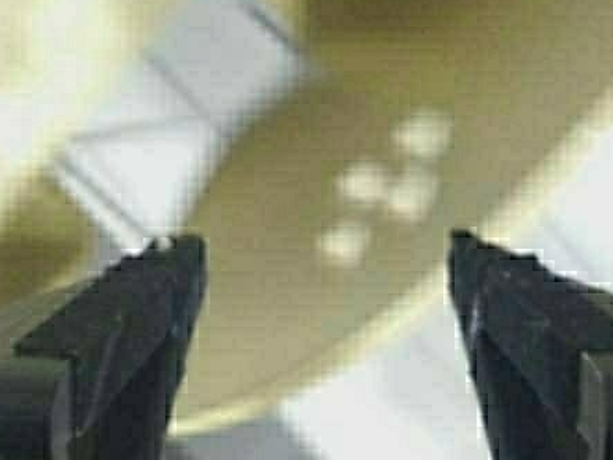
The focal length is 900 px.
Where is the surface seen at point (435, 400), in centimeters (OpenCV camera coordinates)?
(18.8, 25.0, 131.4)

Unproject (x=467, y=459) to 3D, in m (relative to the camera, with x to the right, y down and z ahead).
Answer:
(0.240, 0.342, 1.340)

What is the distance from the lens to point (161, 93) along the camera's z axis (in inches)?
48.93

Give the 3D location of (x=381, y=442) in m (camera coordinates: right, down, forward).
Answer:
(0.116, 0.330, 1.401)

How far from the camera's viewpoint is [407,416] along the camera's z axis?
135.2 centimetres

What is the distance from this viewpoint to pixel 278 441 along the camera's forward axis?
4.899ft

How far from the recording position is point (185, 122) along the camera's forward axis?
1.253 m

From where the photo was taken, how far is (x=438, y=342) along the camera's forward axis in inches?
49.64

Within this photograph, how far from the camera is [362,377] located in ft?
4.425

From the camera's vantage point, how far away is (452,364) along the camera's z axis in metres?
1.268

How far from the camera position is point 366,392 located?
1364mm

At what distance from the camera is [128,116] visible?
128.5 centimetres
